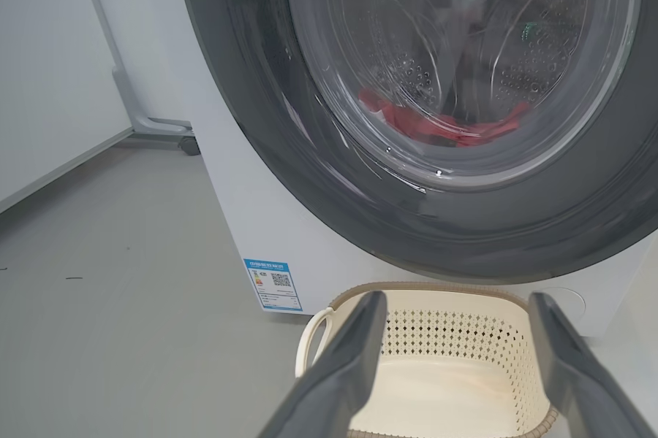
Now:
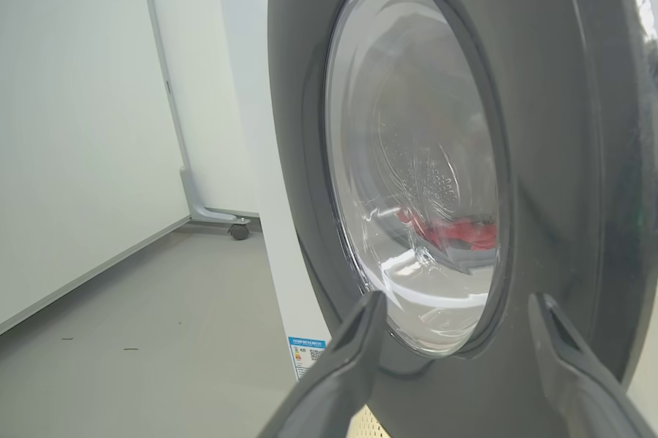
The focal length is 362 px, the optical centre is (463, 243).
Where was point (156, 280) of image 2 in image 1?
[99, 201]
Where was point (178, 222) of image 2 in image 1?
[119, 134]
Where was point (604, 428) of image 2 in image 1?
on the gripper
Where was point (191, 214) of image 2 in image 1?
[133, 125]
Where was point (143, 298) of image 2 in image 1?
[84, 221]
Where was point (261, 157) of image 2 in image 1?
[168, 22]
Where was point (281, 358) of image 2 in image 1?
[243, 283]
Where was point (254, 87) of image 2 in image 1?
out of view
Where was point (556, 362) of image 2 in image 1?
on the gripper
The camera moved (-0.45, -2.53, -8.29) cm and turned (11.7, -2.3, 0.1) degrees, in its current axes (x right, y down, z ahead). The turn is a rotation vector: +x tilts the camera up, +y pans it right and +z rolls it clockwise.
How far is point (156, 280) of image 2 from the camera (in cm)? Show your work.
Match in image 1: (99, 201)
Lens distortion: too large to triangulate
Estimated depth ≈ 84.8 cm
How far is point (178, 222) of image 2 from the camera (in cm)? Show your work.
Match in image 1: (119, 134)
Lens distortion: too large to triangulate
Estimated depth ≈ 95.5 cm
